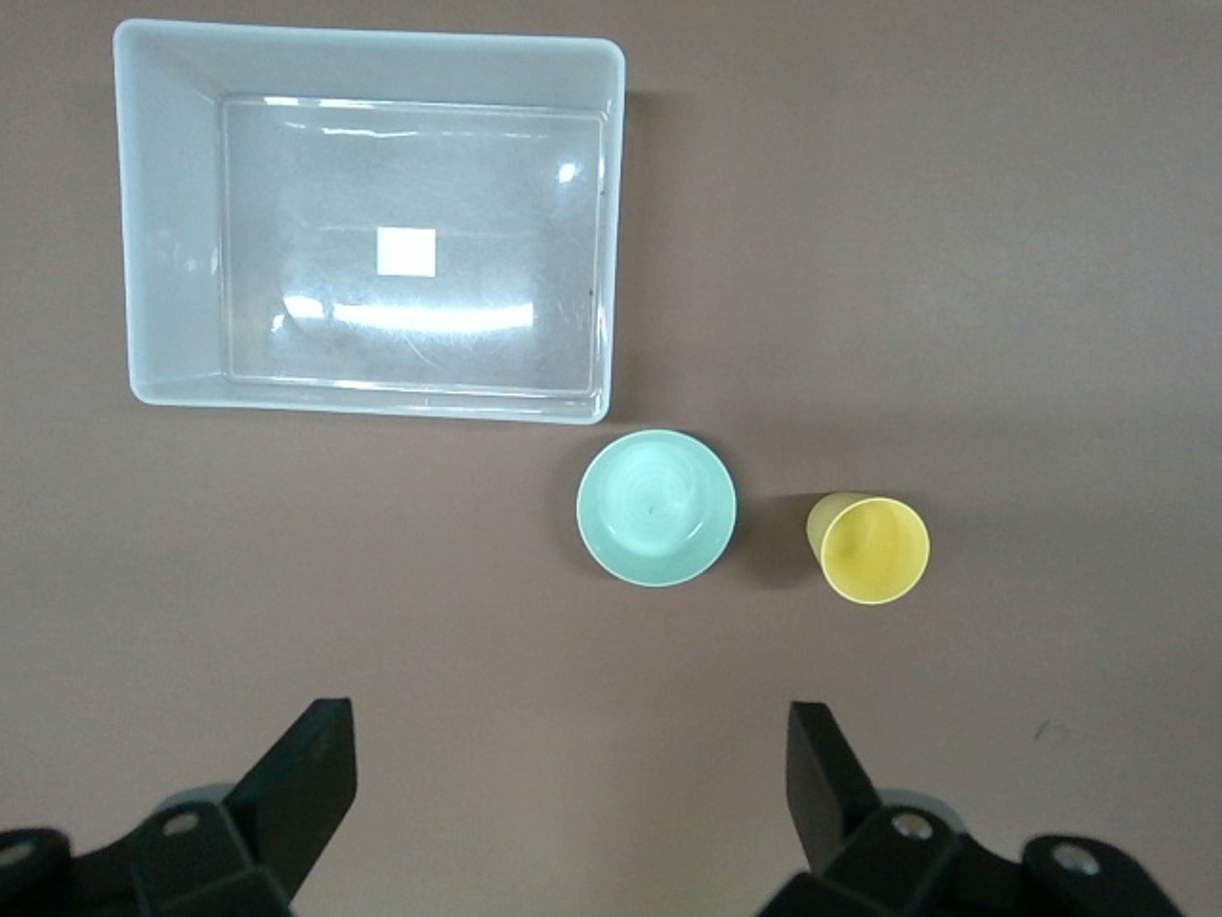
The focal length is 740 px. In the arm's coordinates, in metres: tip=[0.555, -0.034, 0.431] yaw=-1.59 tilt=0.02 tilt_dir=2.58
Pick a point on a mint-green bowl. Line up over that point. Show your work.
Mint-green bowl: at (655, 495)
Spot straight below the gripper: (610, 488)
Offset right in the picture ≈ 0.037 m
Offset up in the picture ≈ -0.007 m
Picture right, in the arm's axes = (cos(yaw), sin(yaw)) = (cos(-1.59), sin(-1.59)) = (-0.019, -1.000)
Picture up, in the arm's axes = (-sin(yaw), cos(yaw)) = (1.000, -0.019)
Move = offset right × picture right + offset up × picture up = 0.037 × (-0.019, -1.000) + (-0.007) × (1.000, -0.019) = (-0.008, -0.037) m
New position = tip + move = (0.555, -0.034) + (-0.008, -0.037) = (0.547, -0.071) m
Distance to move = √((-0.008)² + (-0.037)²) = 0.038 m
Already lined up (within 0.02 m)? 0.038 ≥ 0.02, so no
